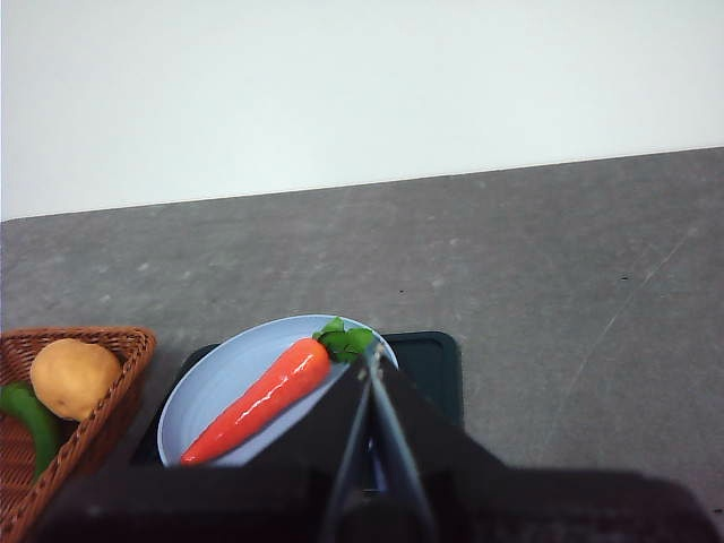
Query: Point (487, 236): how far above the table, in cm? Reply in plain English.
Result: Point (487, 236) is 0.0cm above the table.
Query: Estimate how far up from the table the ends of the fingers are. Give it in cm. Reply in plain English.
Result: The fingertips are 24.0cm off the table.
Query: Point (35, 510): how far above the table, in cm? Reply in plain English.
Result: Measured up from the table, point (35, 510) is at 5.7cm.
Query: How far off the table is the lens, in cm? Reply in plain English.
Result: The lens's height over the table is 33.3cm.
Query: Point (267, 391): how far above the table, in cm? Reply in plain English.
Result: Measured up from the table, point (267, 391) is at 3.5cm.
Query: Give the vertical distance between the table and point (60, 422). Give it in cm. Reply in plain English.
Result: Measured up from the table, point (60, 422) is at 3.2cm.
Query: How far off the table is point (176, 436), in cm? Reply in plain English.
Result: Measured up from the table, point (176, 436) is at 2.3cm.
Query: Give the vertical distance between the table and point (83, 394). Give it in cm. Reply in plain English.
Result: Relative to the table, the height of point (83, 394) is 5.5cm.
